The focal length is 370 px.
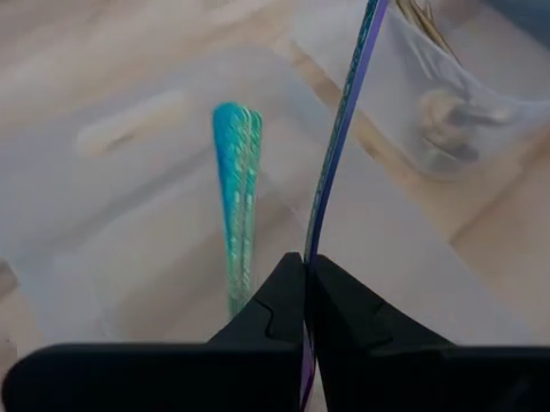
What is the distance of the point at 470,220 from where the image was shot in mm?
219

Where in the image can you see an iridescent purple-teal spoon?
(337, 149)

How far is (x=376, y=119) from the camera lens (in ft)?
0.822

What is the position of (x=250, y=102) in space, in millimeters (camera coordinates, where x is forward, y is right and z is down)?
(251, -17, -70)

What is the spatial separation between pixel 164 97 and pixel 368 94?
0.140 m

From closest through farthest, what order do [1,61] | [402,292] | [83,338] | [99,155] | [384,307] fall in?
[384,307] < [83,338] < [402,292] < [99,155] < [1,61]

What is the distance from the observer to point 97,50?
0.264 metres

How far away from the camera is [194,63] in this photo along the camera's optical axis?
264 mm

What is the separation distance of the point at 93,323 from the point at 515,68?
33.7 centimetres

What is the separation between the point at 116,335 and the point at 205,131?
0.129 meters

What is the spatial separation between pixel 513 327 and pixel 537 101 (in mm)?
175

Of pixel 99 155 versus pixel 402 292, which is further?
pixel 99 155

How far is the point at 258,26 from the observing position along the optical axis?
0.287 m

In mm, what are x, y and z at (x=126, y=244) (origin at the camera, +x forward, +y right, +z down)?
(197, -79, 20)

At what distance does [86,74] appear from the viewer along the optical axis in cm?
25.2

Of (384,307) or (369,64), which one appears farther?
(369,64)

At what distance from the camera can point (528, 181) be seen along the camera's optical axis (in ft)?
0.774

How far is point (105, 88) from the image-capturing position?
0.812 feet
